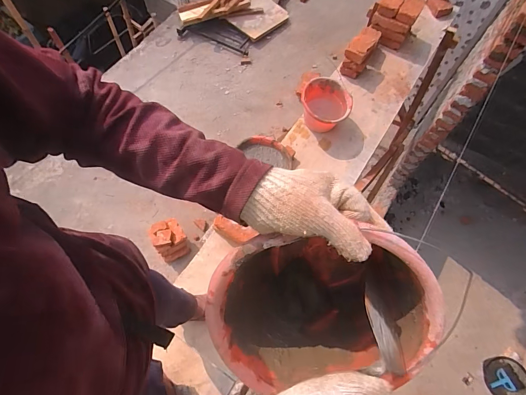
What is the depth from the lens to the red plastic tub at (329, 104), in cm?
152.2
